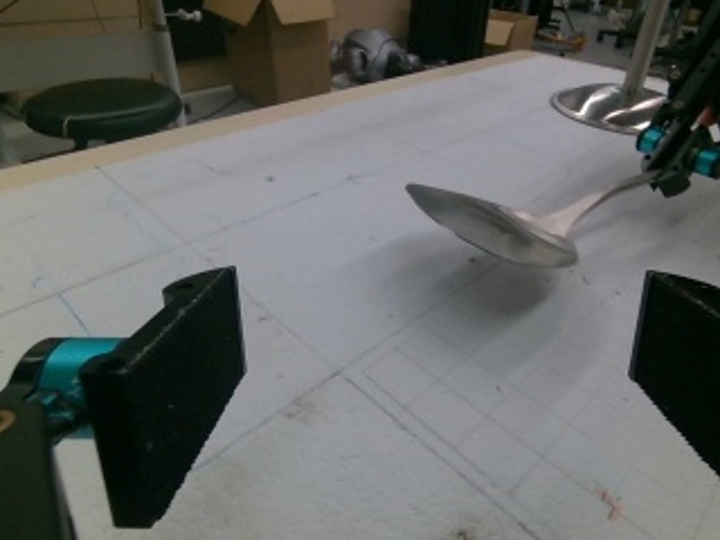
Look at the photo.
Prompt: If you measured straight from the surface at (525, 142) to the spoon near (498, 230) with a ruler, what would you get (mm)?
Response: 221 millimetres

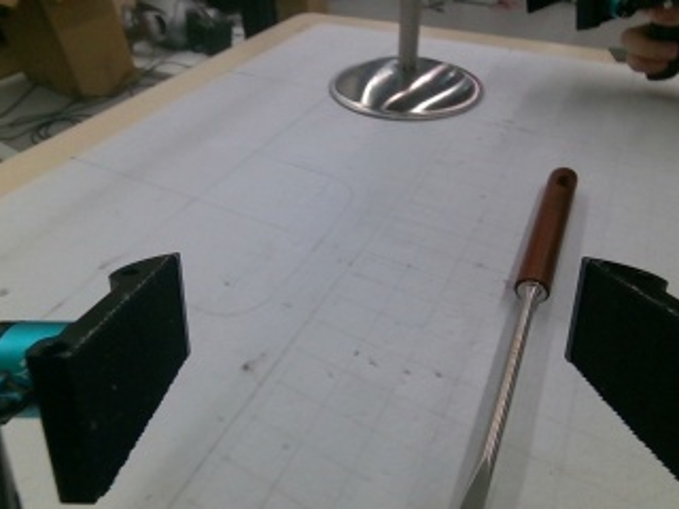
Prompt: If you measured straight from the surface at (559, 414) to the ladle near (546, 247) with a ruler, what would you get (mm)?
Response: 90 millimetres

